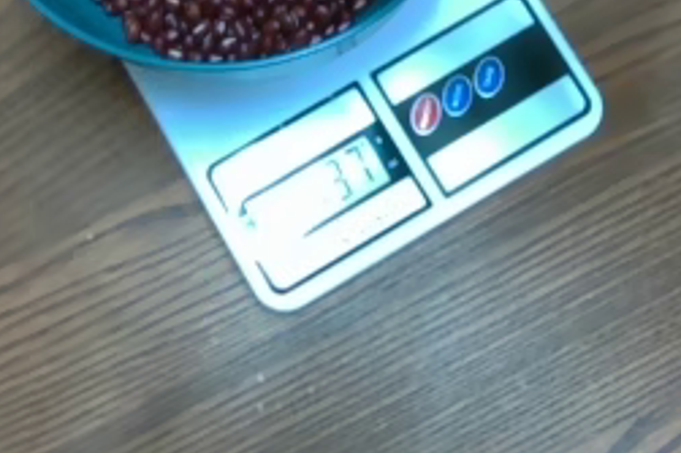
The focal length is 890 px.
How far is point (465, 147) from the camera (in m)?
0.336
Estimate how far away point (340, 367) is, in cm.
33.5
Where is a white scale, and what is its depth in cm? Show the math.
Position in the image: (340, 150)
Edges: (202, 196), (538, 3)
Apparent size = sqrt((538 - 202)**2 + (196 - 3)**2) = 387 px
Real size ~ 15.0 cm
Distance = focal length * real size / apparent size = 890 * 15.0 / 387 = 34.5 cm
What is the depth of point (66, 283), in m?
0.349
